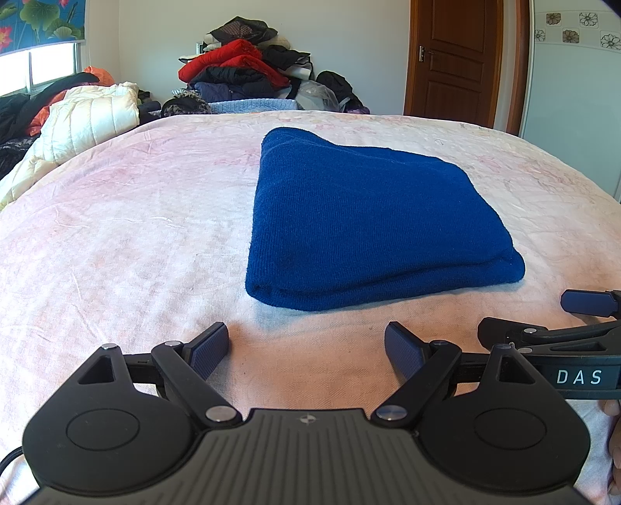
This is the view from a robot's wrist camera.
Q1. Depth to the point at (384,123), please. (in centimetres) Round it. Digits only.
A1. 62

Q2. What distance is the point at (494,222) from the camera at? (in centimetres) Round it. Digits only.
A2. 19

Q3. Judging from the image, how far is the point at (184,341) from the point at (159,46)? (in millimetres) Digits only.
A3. 2878

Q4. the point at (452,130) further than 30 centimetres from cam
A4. Yep

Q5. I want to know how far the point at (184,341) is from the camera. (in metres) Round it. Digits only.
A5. 0.14

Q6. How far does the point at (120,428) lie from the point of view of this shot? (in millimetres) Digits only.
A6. 48

